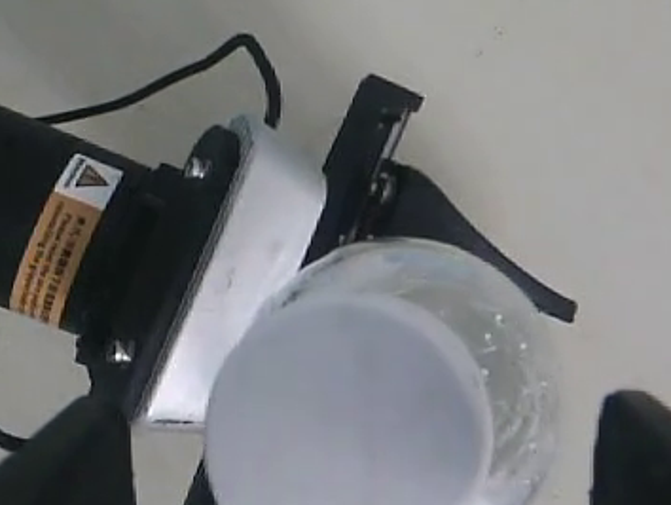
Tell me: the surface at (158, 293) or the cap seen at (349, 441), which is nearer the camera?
cap seen at (349, 441)
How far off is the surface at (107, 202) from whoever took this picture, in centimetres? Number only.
26.2
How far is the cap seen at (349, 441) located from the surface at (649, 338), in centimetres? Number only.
25.1
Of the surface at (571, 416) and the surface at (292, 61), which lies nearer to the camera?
surface at (571, 416)
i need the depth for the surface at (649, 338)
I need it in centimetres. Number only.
34.1
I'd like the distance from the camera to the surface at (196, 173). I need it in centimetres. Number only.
21.8
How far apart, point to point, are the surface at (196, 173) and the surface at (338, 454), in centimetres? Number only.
11.6
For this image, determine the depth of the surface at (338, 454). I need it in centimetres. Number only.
11.6
